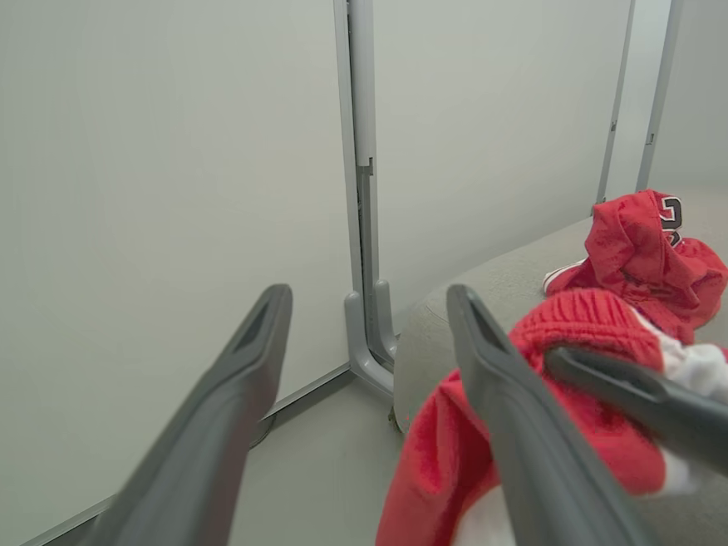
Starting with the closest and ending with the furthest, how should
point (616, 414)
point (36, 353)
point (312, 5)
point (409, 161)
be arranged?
point (616, 414) → point (36, 353) → point (312, 5) → point (409, 161)

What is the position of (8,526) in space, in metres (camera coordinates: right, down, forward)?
(-0.488, 0.349, 0.556)

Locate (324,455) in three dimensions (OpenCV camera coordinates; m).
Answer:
(-0.073, 0.345, 0.774)

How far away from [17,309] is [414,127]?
69.4 centimetres

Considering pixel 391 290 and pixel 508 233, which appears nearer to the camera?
pixel 391 290

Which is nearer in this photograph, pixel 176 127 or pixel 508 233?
pixel 176 127

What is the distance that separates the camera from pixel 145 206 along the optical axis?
553 millimetres

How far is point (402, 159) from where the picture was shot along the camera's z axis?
0.82 m

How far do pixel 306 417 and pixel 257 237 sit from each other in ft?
1.36

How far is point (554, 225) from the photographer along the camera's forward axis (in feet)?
4.33

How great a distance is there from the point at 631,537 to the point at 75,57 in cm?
61.4

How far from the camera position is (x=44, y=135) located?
46.5 centimetres

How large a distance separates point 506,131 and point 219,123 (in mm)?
717

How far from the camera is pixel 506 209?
1.11 meters

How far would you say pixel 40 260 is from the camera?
497 millimetres

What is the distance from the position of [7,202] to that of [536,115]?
3.627 feet

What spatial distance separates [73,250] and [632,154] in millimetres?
1550

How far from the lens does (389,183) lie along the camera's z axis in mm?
814

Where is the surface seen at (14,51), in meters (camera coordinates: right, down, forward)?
(-0.371, -0.235, 0.427)

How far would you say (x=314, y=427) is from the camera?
0.84 metres

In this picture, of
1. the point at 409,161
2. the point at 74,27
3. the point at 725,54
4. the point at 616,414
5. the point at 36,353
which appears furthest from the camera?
the point at 725,54

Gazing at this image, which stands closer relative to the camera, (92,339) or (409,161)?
(92,339)

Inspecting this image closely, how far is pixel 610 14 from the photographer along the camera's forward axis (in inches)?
44.67
